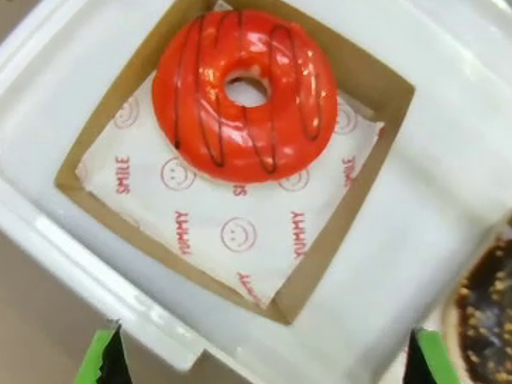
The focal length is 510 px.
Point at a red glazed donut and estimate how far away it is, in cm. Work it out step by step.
Position in the image: (237, 143)
Edges: (153, 96), (336, 96)
Apparent size = 336 - 153 = 183 px
True size ≈ 8.9 cm
Depth = focal length · true size / apparent size = 510 · 8.9 / 183 = 24.8 cm
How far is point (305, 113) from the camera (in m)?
0.241
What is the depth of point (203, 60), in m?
0.236
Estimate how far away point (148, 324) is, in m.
0.229
